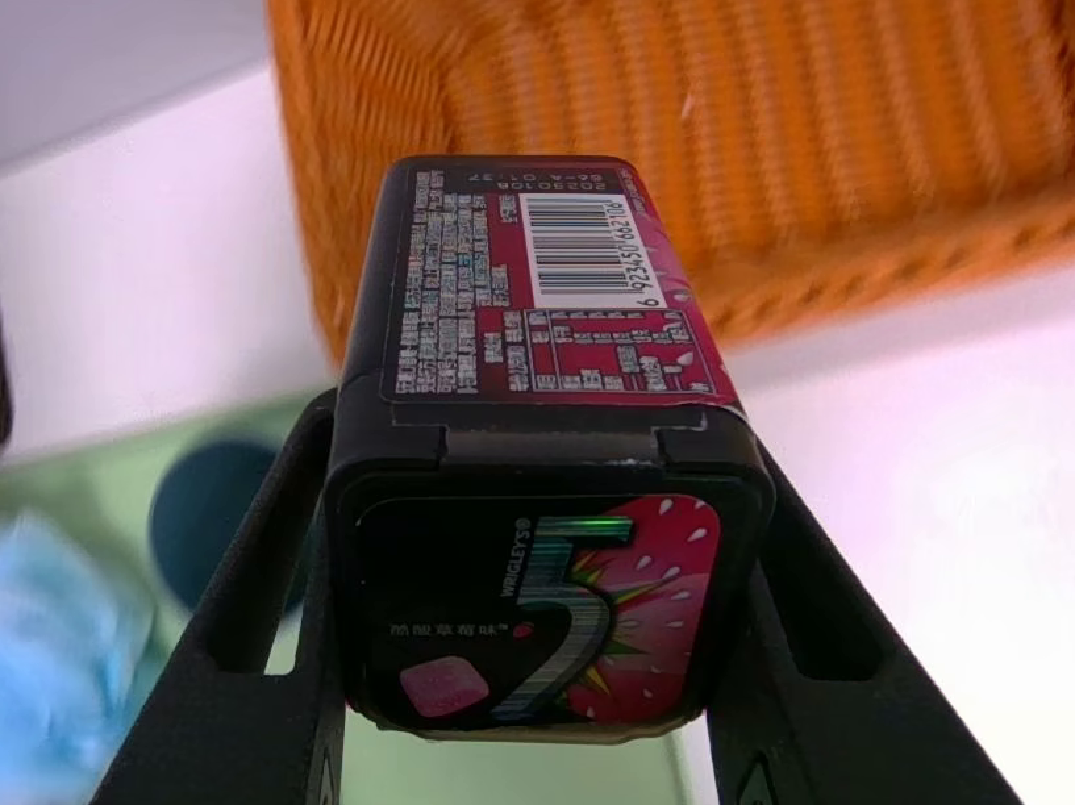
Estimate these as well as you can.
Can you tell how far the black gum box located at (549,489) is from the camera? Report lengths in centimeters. 8.4
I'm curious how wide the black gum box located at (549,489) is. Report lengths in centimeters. 4.3
